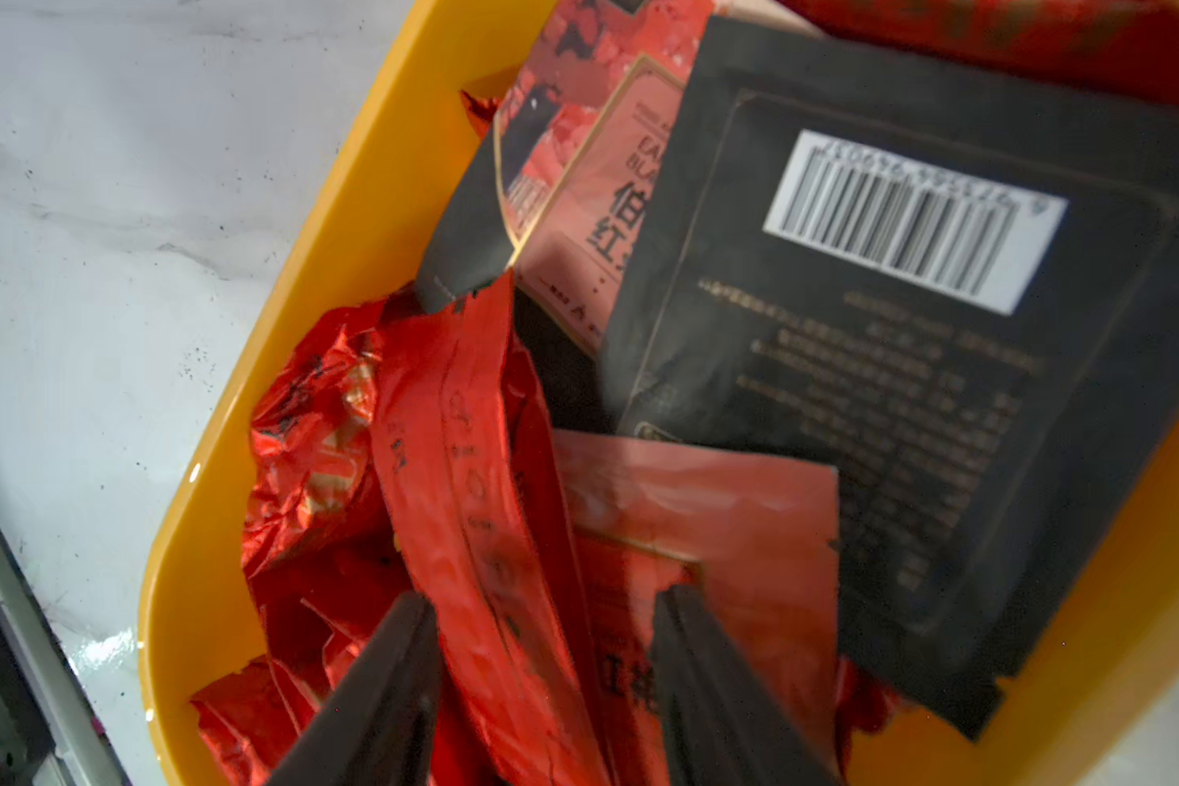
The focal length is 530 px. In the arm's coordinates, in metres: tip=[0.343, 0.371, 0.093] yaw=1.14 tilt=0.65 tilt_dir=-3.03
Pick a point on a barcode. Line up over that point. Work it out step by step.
Barcode: pixel (914, 232)
Where the gripper would land: (545, 618)
Error right in the image ≈ 0.058 m
Error up in the image ≈ 0.062 m
Image right, in the arm's axes = (cos(yaw), sin(yaw)) = (cos(1.14), sin(1.14)) = (0.418, 0.909)
Image up, in the arm's axes = (-sin(yaw), cos(yaw)) = (-0.909, 0.418)
Move = error right × image right + error up × image up = 0.058 × (0.418, 0.909) + 0.062 × (-0.909, 0.418) = (-0.032, 0.079) m
New position = tip + move = (0.343, 0.371) + (-0.032, 0.079) = (0.311, 0.450) m
Length of the move = √((-0.032)² + 0.079²) = 0.085 m
Lined up already (within 0.02 m)? 0.085 ≥ 0.02, so no
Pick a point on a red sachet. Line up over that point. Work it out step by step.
Red sachet: pixel (474, 477)
Where the gripper would land: (545, 618)
Error right in the image ≈ -0.013 m
Error up in the image ≈ 0.023 m
Image right, in the arm's axes = (cos(yaw), sin(yaw)) = (cos(1.14), sin(1.14)) = (0.418, 0.909)
Image up, in the arm's axes = (-sin(yaw), cos(yaw)) = (-0.909, 0.418)
Move = error right × image right + error up × image up = -0.013 × (0.418, 0.909) + 0.023 × (-0.909, 0.418) = (-0.026, -0.002) m
New position = tip + move = (0.343, 0.371) + (-0.026, -0.002) = (0.317, 0.369) m
Length of the move = √((-0.026)² + (-0.002)²) = 0.026 m
Lined up already (within 0.02 m)? 0.026 ≥ 0.02, so no
